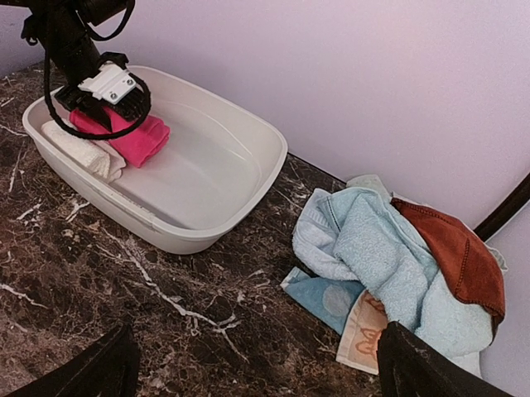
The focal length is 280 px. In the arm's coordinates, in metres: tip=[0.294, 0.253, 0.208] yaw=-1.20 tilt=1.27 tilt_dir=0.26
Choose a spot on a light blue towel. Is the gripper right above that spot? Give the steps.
Light blue towel: pixel (326, 298)
Where the gripper would land: (191, 394)
Gap right in the picture: about 0.151 m
Gap up in the picture: about 0.124 m
Picture right, in the arm's axes = (cos(yaw), sin(yaw)) = (cos(-1.20), sin(-1.20)) = (0.362, -0.932)
Picture up, in the arm's axes = (-sin(yaw), cos(yaw)) = (0.932, 0.362)
Move = gap right * picture right + gap up * picture up = 0.151 * (0.362, -0.932) + 0.124 * (0.932, 0.362) = (0.170, -0.096) m
New position = tip + move = (0.294, 0.253) + (0.170, -0.096) = (0.464, 0.157) m
Distance to move = sqrt(0.170^2 + (-0.096)^2) = 0.195 m
Lined up (within 0.02 m)? 0.195 >= 0.02, so no
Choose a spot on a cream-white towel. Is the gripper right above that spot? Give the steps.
Cream-white towel: pixel (98, 157)
Where the gripper would land: (191, 394)
Gap right in the picture: about -0.161 m
Gap up in the picture: about 0.226 m
Picture right, in the arm's axes = (cos(yaw), sin(yaw)) = (cos(-1.20), sin(-1.20)) = (0.362, -0.932)
Picture up, in the arm's axes = (-sin(yaw), cos(yaw)) = (0.932, 0.362)
Move = gap right * picture right + gap up * picture up = -0.161 * (0.362, -0.932) + 0.226 * (0.932, 0.362) = (0.152, 0.232) m
New position = tip + move = (0.294, 0.253) + (0.152, 0.232) = (0.446, 0.485) m
Distance to move = sqrt(0.152^2 + 0.232^2) = 0.277 m
Lined up (within 0.02 m)? 0.277 >= 0.02, so no
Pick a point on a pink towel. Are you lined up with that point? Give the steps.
Pink towel: pixel (146, 141)
Where the gripper would land: (191, 394)
Gap right in the picture: about -0.116 m
Gap up in the picture: about 0.291 m
Picture right, in the arm's axes = (cos(yaw), sin(yaw)) = (cos(-1.20), sin(-1.20)) = (0.362, -0.932)
Picture up, in the arm's axes = (-sin(yaw), cos(yaw)) = (0.932, 0.362)
Move = gap right * picture right + gap up * picture up = -0.116 * (0.362, -0.932) + 0.291 * (0.932, 0.362) = (0.229, 0.213) m
New position = tip + move = (0.294, 0.253) + (0.229, 0.213) = (0.523, 0.466) m
Distance to move = sqrt(0.229^2 + 0.213^2) = 0.313 m
Lined up (within 0.02 m)? 0.313 >= 0.02, so no
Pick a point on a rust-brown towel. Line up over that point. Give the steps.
Rust-brown towel: pixel (469, 269)
Where the gripper would land: (191, 394)
Gap right in the picture: about 0.310 m
Gap up in the picture: about 0.112 m
Picture right, in the arm's axes = (cos(yaw), sin(yaw)) = (cos(-1.20), sin(-1.20)) = (0.362, -0.932)
Picture up, in the arm's axes = (-sin(yaw), cos(yaw)) = (0.932, 0.362)
Move = gap right * picture right + gap up * picture up = 0.310 * (0.362, -0.932) + 0.112 * (0.932, 0.362) = (0.217, -0.248) m
New position = tip + move = (0.294, 0.253) + (0.217, -0.248) = (0.511, 0.005) m
Distance to move = sqrt(0.217^2 + (-0.248)^2) = 0.330 m
Lined up to begin with (within 0.02 m)? 0.330 >= 0.02, so no
